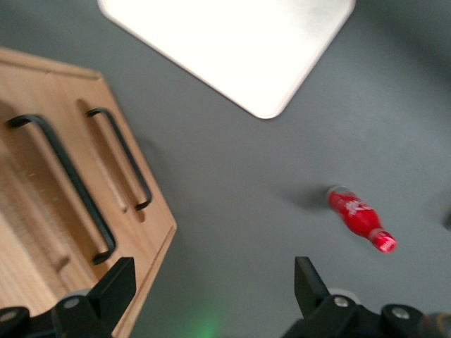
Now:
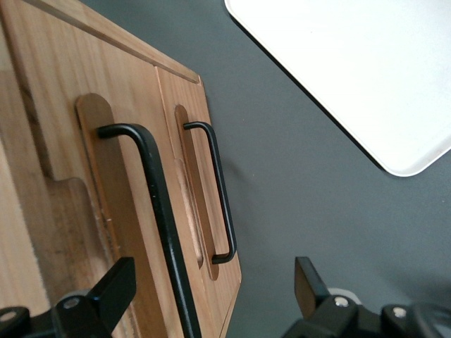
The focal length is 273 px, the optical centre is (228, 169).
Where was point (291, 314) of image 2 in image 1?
[221, 243]
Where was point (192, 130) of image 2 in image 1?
[96, 116]
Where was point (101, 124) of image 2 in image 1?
[9, 118]
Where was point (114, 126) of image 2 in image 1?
[18, 117]
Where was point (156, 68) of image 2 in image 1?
[50, 74]
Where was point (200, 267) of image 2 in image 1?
[124, 213]
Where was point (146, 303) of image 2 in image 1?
[74, 224]
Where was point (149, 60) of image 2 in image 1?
[42, 68]
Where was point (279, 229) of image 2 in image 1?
[194, 180]
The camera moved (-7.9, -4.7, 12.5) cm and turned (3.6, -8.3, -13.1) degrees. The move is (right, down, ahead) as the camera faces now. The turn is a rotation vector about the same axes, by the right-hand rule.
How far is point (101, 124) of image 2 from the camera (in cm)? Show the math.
In image 1: (9, 118)
Lens distortion: small
With the camera's turn undone = (9, 118) rotated by (-3.6, 8.3, 13.1) degrees = (83, 100)
Disparity in y = 100 - 124 = -24 px
Pixels from centre = 100 - 169 = -69 px
Depth = (focal length * move down - pixels from centre * move ahead) / disparity = (273 * (-4.7) - (-69) * 12.5) / (-24) = (-1283.1 - (-862.5)) / (-24) = -420.6 / (-24) = 17.5 cm
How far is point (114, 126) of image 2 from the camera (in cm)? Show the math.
In image 1: (18, 117)
Lens distortion: small
With the camera's turn undone = (18, 117) rotated by (-3.6, 8.3, 13.1) degrees = (90, 101)
Disparity in y = 101 - 126 = -25 px
Pixels from centre = 101 - 169 = -68 px
Depth = (focal length * move down - pixels from centre * move ahead) / disparity = (273 * (-4.7) - (-68) * 12.5) / (-25) = (-1283.1 - (-850)) / (-25) = -433.1 / (-25) = 17.3 cm
